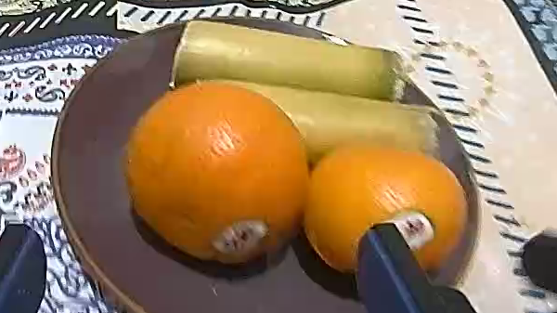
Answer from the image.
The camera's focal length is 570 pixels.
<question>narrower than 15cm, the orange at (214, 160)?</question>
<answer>yep</answer>
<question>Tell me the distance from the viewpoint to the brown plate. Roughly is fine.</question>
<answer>I'd say 20cm.</answer>
